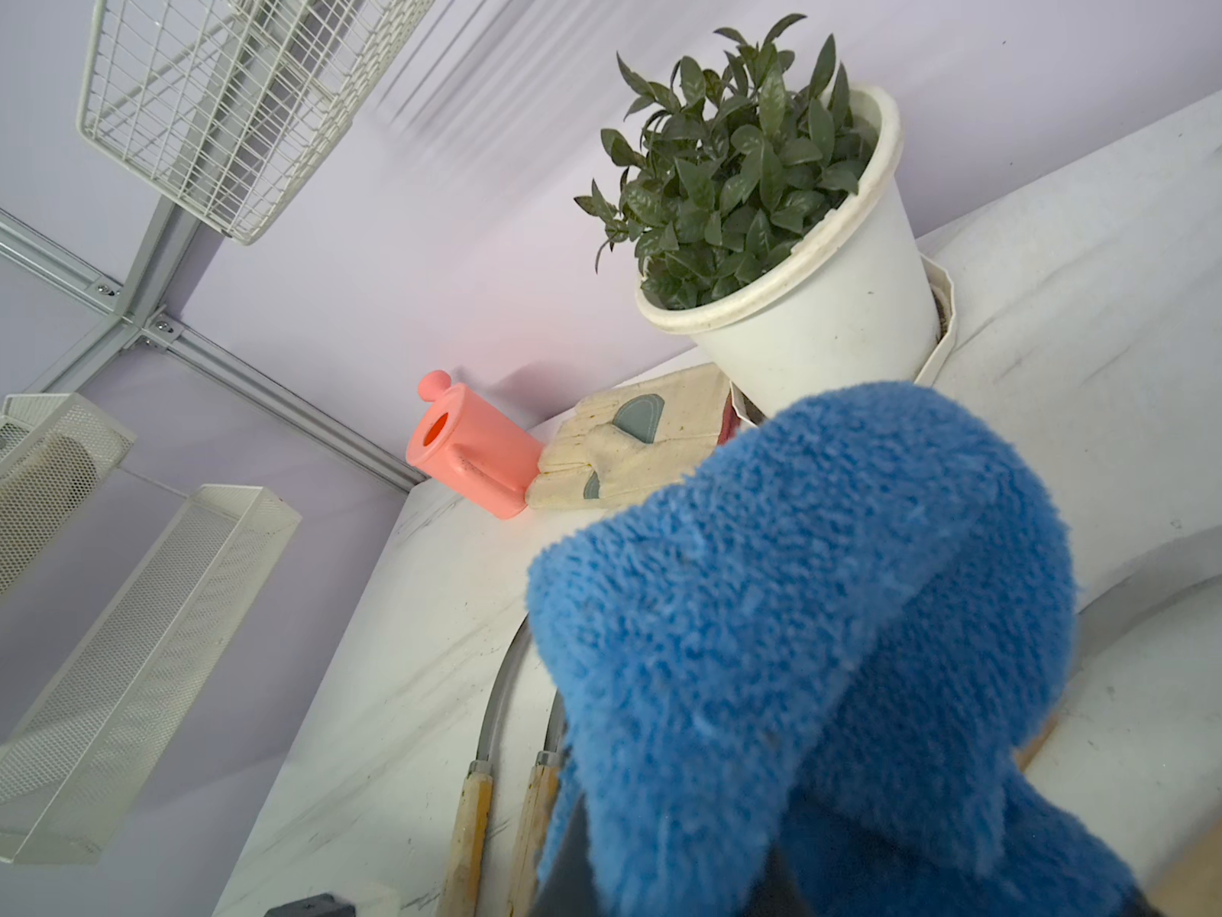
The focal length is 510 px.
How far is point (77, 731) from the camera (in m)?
0.51
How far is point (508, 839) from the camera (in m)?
0.35
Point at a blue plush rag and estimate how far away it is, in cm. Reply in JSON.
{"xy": [805, 632], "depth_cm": 6.0}
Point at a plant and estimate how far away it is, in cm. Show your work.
Location: (744, 173)
Edges: (692, 59), (758, 275)
Span in pixels = sqrt((758 - 692)^2 + (275 - 59)^2) = 226 px
Physical span ≈ 10.7 cm
Distance from the camera = focal length * physical span / span in pixels = 510 * 10.7 / 226 = 24.1 cm
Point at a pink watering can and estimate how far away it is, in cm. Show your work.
Location: (474, 450)
Edges: (425, 416), (532, 481)
Span in pixels = sqrt((532 - 425)^2 + (481 - 416)^2) = 125 px
Physical span ≈ 12.6 cm
Distance from the camera = focal length * physical span / span in pixels = 510 * 12.6 / 125 = 51.4 cm
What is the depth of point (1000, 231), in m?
0.35
